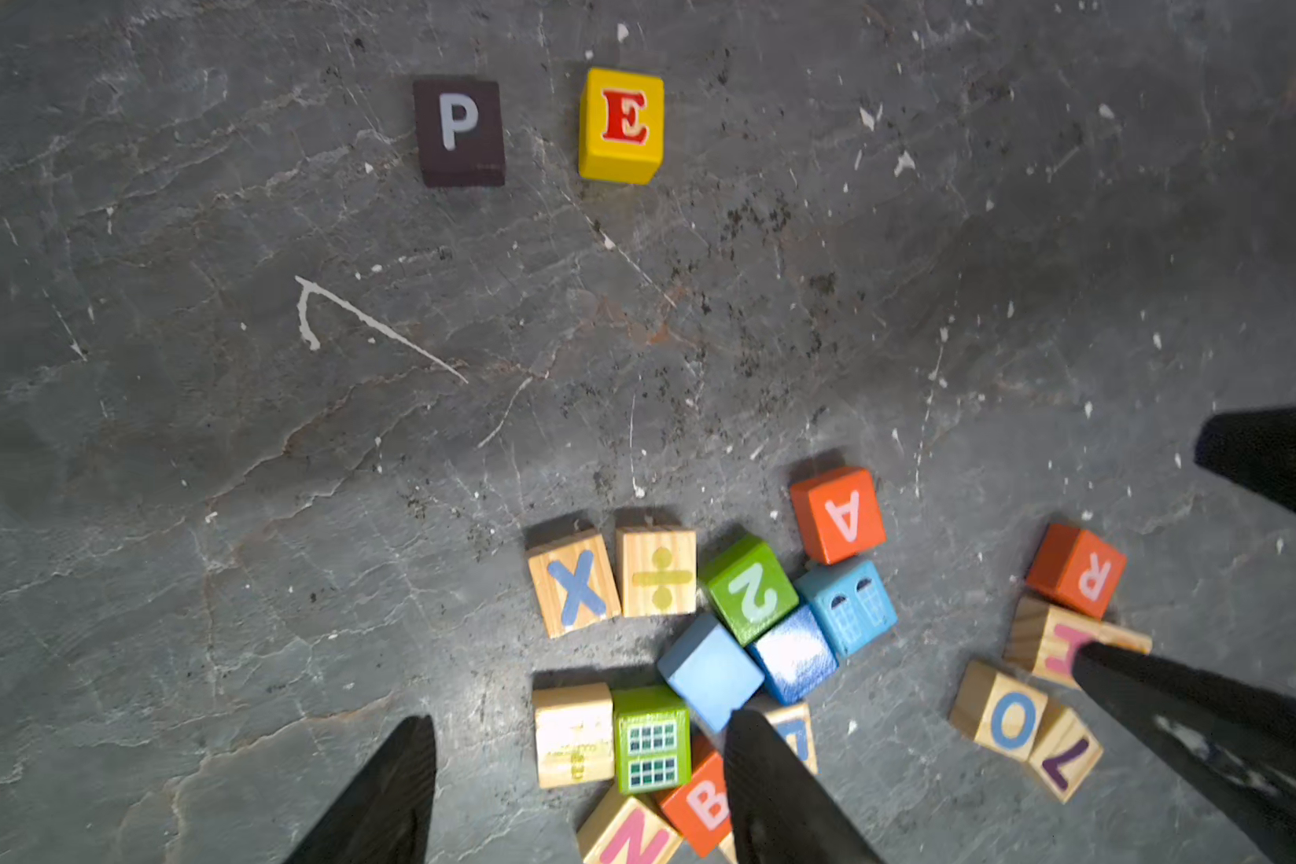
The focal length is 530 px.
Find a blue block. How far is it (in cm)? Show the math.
Location: (711, 673)
Edges: (683, 698), (739, 646)
Size in the image = √((739 - 683)² + (698 - 646)²) = 76 px
True size ≈ 2.9 cm
Depth = focal length × true size / size in the image = 530 × 2.9 / 76 = 20.2 cm
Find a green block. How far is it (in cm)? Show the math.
Location: (752, 594)
Edges: (719, 611), (779, 565)
Size in the image = √((779 - 719)² + (611 - 565)²) = 76 px
True size ≈ 3.0 cm
Depth = focal length × true size / size in the image = 530 × 3.0 / 76 = 20.9 cm
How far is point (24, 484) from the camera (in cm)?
18.2
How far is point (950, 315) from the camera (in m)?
0.235
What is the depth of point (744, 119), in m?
0.218
